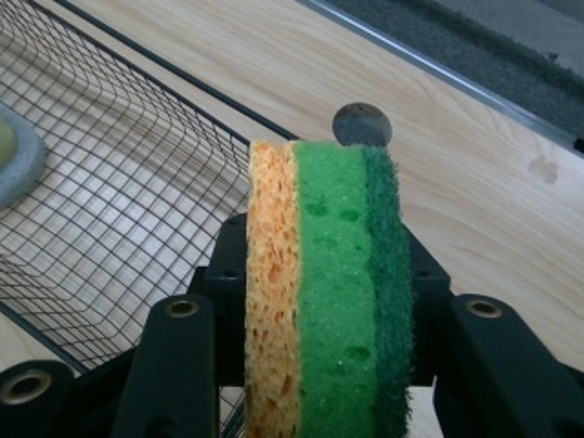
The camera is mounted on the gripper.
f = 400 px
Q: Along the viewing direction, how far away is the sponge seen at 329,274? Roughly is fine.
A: approximately 7 centimetres
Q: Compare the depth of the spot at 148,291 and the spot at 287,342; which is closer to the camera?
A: the spot at 287,342
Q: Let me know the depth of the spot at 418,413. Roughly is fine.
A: approximately 26 centimetres
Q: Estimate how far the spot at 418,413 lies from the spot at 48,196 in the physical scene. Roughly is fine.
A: approximately 30 centimetres
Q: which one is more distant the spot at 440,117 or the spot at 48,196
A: the spot at 440,117
